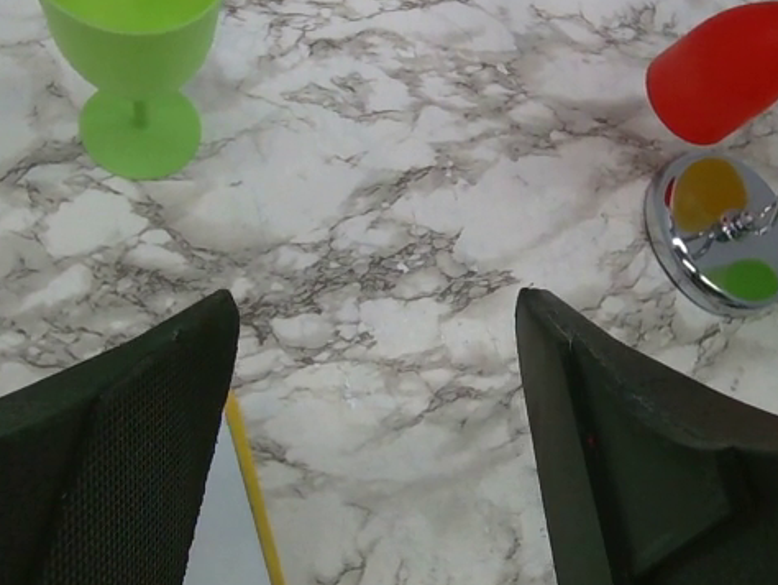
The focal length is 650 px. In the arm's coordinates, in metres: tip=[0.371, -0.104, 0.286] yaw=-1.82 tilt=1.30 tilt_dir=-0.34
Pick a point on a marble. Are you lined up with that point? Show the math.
Marble: at (437, 140)
Where the gripper would land, going straight down: (244, 427)
Error right in the image ≈ 0.126 m
Error up in the image ≈ 0.216 m
Image right, in the arm's axes = (cos(yaw), sin(yaw)) = (cos(-1.82), sin(-1.82)) = (-0.247, -0.969)
Image up, in the arm's axes = (-sin(yaw), cos(yaw)) = (0.969, -0.247)
Move = error right × image right + error up × image up = 0.126 × (-0.247, -0.969) + 0.216 × (0.969, -0.247) = (0.178, -0.175) m
New position = tip + move = (0.371, -0.104) + (0.178, -0.175) = (0.549, -0.279) m
Length of the move = √(0.178² + (-0.175)²) = 0.250 m
Lined up (within 0.02 m)? 0.250 ≥ 0.02, so no
